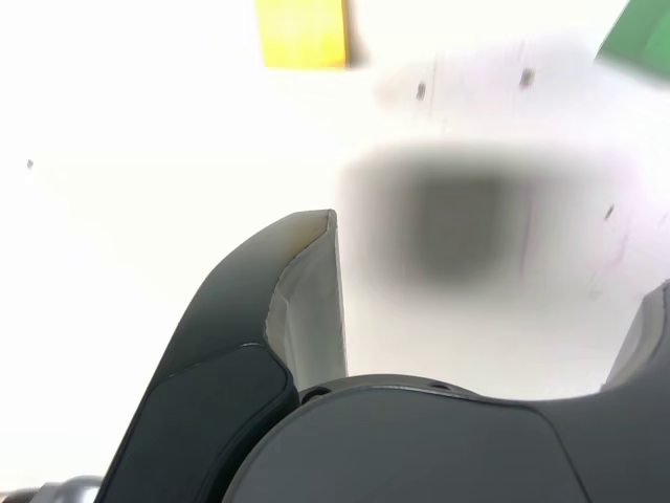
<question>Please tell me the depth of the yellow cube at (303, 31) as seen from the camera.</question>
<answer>22cm</answer>
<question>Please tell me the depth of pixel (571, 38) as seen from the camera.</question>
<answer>22cm</answer>
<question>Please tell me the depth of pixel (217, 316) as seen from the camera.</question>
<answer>8cm</answer>
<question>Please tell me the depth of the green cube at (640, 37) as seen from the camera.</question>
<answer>21cm</answer>
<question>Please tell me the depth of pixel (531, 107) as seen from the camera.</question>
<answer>23cm</answer>
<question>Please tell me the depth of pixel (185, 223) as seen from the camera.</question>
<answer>29cm</answer>
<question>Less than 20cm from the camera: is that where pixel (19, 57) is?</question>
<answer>no</answer>
